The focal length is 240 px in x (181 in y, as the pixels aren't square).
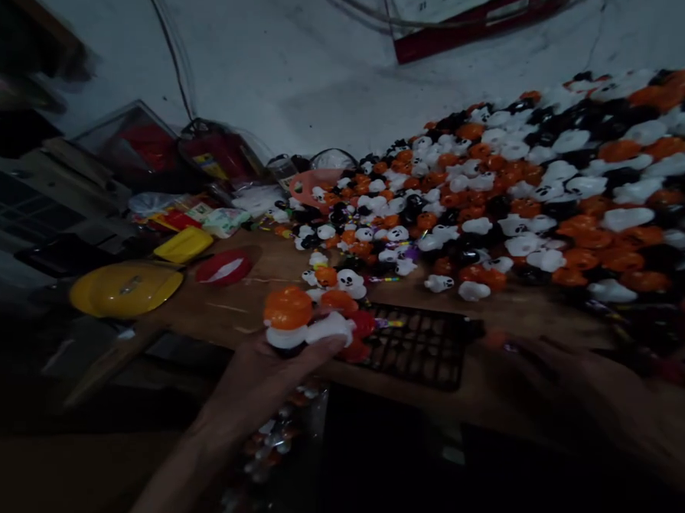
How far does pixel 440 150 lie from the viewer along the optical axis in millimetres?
520

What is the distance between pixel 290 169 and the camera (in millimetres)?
829

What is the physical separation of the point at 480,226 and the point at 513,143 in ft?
0.66

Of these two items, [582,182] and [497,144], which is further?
[497,144]

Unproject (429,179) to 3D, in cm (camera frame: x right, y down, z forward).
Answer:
(17.6, -20.4, 47.4)

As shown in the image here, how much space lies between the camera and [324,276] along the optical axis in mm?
362

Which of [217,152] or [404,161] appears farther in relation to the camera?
[217,152]

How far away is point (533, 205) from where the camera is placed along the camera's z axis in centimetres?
34.4

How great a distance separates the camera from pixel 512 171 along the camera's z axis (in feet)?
1.24

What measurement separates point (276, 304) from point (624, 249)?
0.42 metres

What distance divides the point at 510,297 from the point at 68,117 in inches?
82.35

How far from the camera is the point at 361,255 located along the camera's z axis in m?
0.48

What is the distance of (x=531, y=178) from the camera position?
37.0 cm

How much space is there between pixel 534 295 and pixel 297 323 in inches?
13.60

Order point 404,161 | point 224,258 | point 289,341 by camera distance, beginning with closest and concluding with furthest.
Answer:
1. point 289,341
2. point 404,161
3. point 224,258

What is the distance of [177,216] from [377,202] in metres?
0.84

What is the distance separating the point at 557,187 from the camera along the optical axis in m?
0.34

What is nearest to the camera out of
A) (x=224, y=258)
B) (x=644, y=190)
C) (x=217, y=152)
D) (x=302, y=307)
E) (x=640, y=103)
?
(x=302, y=307)

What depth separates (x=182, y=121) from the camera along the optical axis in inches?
40.96

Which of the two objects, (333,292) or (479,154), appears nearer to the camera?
(333,292)

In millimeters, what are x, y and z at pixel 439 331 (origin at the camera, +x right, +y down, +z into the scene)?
(142, 145, 335)

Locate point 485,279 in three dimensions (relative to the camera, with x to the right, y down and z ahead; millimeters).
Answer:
(218, 48, 346)

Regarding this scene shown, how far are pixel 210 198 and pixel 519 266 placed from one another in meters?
1.13
